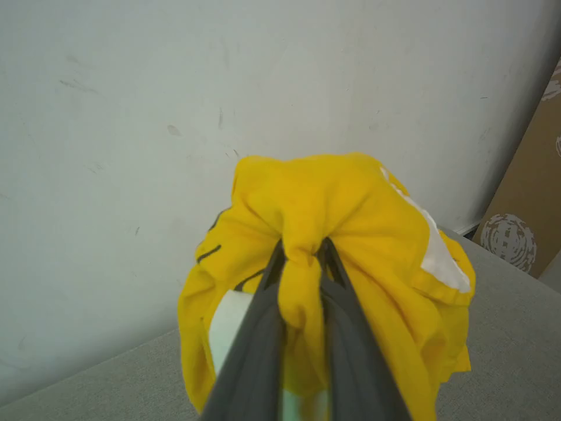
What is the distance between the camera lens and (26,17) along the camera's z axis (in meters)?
0.27

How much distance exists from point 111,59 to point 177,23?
8.0 cm

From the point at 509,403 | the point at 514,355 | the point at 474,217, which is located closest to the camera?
the point at 509,403

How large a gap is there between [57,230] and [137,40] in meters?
0.25

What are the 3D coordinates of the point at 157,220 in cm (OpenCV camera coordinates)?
(-17.5, 1.5, 43.5)

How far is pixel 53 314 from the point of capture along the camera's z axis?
0.44 meters

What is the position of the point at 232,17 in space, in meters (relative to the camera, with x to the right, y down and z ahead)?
(-0.057, -0.228, 0.338)

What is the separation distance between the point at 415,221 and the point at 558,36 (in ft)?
3.35

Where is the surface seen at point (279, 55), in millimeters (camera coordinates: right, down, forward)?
(-3, -208, 384)

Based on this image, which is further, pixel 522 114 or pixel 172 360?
pixel 522 114

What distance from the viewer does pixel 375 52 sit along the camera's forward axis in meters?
0.45

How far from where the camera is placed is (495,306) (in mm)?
416

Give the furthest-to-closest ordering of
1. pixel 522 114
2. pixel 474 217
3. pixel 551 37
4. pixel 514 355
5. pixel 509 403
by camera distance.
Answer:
pixel 474 217 > pixel 522 114 > pixel 551 37 > pixel 514 355 > pixel 509 403

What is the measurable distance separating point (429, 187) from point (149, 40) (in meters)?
0.70

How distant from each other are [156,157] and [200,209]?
4.08 inches

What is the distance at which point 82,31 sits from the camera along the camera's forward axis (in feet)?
0.95

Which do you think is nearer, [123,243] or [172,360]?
[172,360]

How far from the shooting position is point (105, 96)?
1.074 ft

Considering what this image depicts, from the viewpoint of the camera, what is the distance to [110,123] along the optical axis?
34.4cm

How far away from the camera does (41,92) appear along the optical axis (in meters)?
0.30

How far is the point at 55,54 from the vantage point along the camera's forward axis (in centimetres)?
29.1

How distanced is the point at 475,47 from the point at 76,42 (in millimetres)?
680
